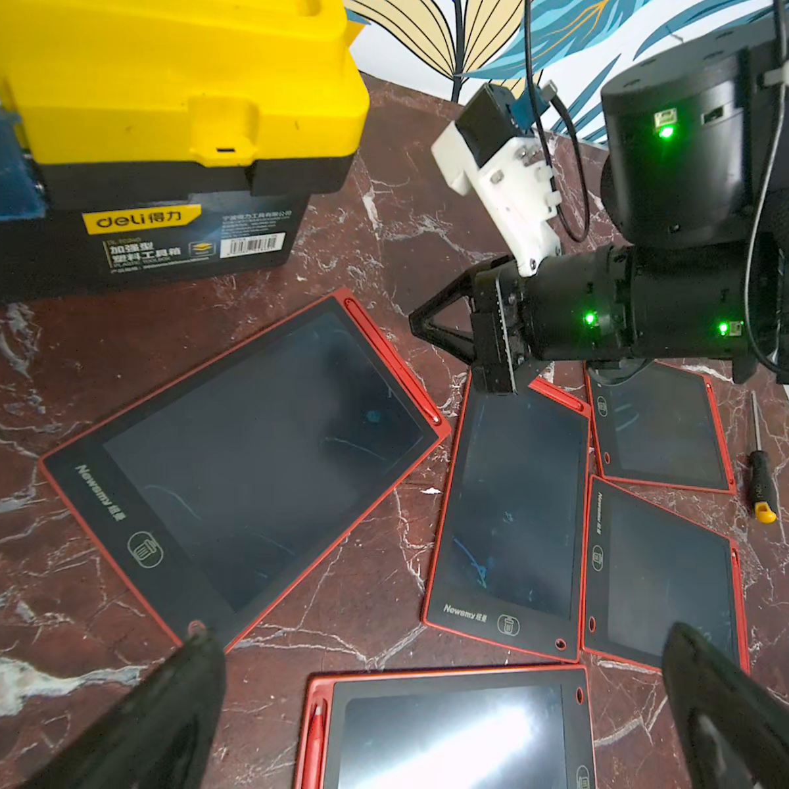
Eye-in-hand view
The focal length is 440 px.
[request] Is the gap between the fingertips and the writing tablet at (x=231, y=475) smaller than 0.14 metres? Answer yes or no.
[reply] no
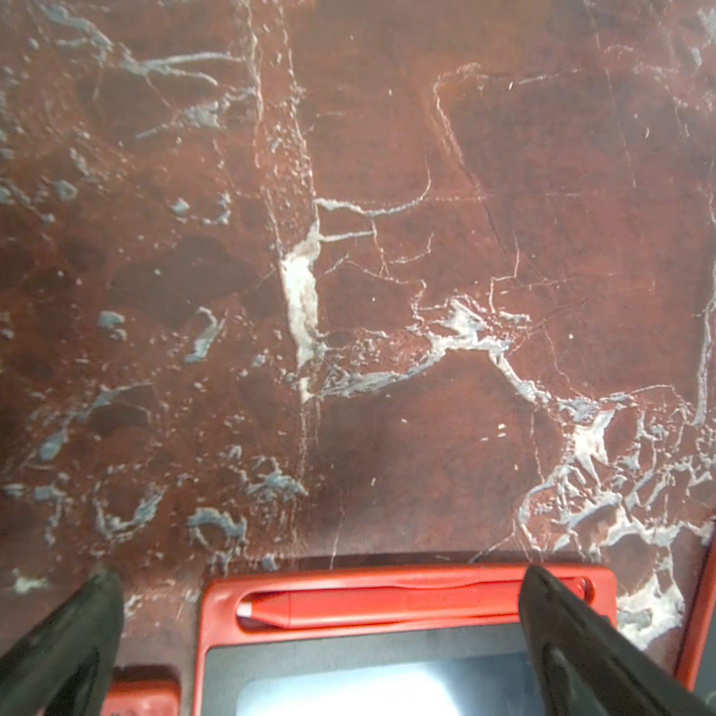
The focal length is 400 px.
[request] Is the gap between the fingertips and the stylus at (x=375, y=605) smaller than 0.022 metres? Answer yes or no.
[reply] no
